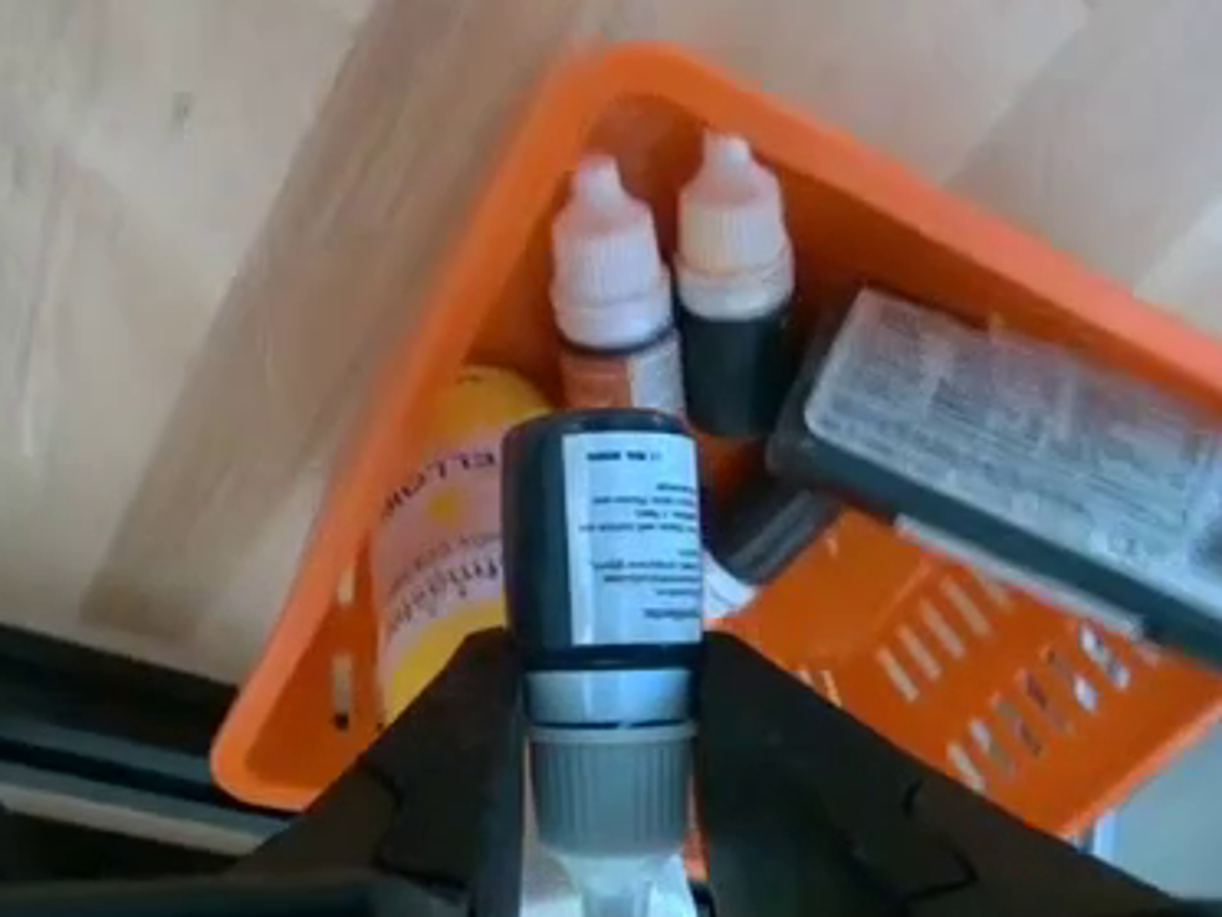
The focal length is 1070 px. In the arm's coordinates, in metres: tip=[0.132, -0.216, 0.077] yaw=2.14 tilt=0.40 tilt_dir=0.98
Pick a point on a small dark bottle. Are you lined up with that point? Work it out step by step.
Small dark bottle: pixel (606, 593)
Going straight down, the gripper lands at: (606, 669)
Error right in the image ≈ -0.002 m
Error up in the image ≈ 0.015 m
Image right, in the arm's axes = (cos(yaw), sin(yaw)) = (cos(2.14), sin(2.14)) = (-0.539, 0.842)
Image up, in the arm's axes = (-sin(yaw), cos(yaw)) = (-0.842, -0.539)
Move = error right × image right + error up × image up = -0.002 × (-0.539, 0.842) + 0.015 × (-0.842, -0.539) = (-0.012, -0.010) m
New position = tip + move = (0.132, -0.216) + (-0.012, -0.010) = (0.120, -0.226) m
Length of the move = √((-0.012)² + (-0.010)²) = 0.016 m
Lined up (within 0.02 m)? 0.016 < 0.02, so yes
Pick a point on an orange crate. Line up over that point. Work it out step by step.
Orange crate: pixel (967, 655)
Going straight down, the gripper lands at: (606, 669)
Error right in the image ≈ 0.088 m
Error up in the image ≈ -0.075 m
Image right, in the arm's axes = (cos(yaw), sin(yaw)) = (cos(2.14), sin(2.14)) = (-0.539, 0.842)
Image up, in the arm's axes = (-sin(yaw), cos(yaw)) = (-0.842, -0.539)
Move = error right × image right + error up × image up = 0.088 × (-0.539, 0.842) + (-0.075) × (-0.842, -0.539) = (0.016, 0.115) m
New position = tip + move = (0.132, -0.216) + (0.016, 0.115) = (0.148, -0.101) m
Length of the move = √(0.016² + 0.115²) = 0.116 m
Lined up before moving (within 0.02 m)? 0.116 ≥ 0.02, so no
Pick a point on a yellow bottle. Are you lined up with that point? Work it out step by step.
Yellow bottle: pixel (448, 524)
Going straight down, the gripper lands at: (606, 669)
Error right in the image ≈ -0.012 m
Error up in the image ≈ -0.015 m (as if seen from straight overhead; perspective puts the point's pixel above the landing spot)
Image right, in the arm's axes = (cos(yaw), sin(yaw)) = (cos(2.14), sin(2.14)) = (-0.539, 0.842)
Image up, in the arm's axes = (-sin(yaw), cos(yaw)) = (-0.842, -0.539)
Move = error right × image right + error up × image up = -0.012 × (-0.539, 0.842) + (-0.015) × (-0.842, -0.539) = (0.019, -0.002) m
New position = tip + move = (0.132, -0.216) + (0.019, -0.002) = (0.151, -0.218) m
Length of the move = √(0.019² + (-0.002)²) = 0.019 m
Lined up (within 0.02 m)? 0.019 < 0.02, so yes
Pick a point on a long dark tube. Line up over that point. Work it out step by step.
Long dark tube: pixel (1125, 491)
Going straight down, the gripper lands at: (606, 669)
Error right in the image ≈ 0.083 m
Error up in the image ≈ -0.014 m (as if seen from straight overhead; perspective puts the point's pixel above the landing spot)
Image right, in the arm's axes = (cos(yaw), sin(yaw)) = (cos(2.14), sin(2.14)) = (-0.539, 0.842)
Image up, in the arm's axes = (-sin(yaw), cos(yaw)) = (-0.842, -0.539)
Move = error right × image right + error up × image up = 0.083 × (-0.539, 0.842) + (-0.014) × (-0.842, -0.539) = (-0.033, 0.077) m
New position = tip + move = (0.132, -0.216) + (-0.033, 0.077) = (0.099, -0.139) m
Length of the move = √((-0.033)² + 0.077²) = 0.084 m
Lined up before moving (within 0.02 m)? 0.084 ≥ 0.02, so no
